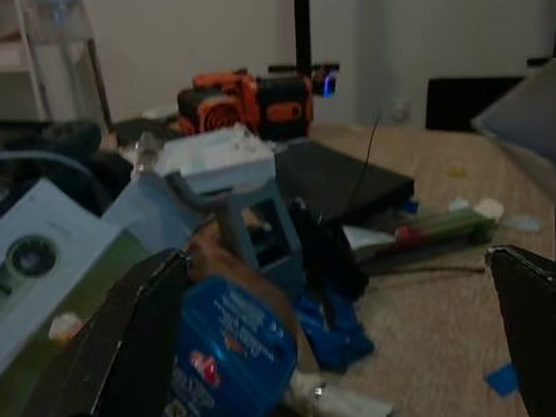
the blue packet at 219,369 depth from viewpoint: 0.268 meters
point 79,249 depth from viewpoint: 0.366 meters
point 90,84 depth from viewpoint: 0.695 meters
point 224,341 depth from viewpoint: 0.277 meters
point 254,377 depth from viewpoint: 0.272 meters
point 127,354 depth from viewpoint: 0.078 meters
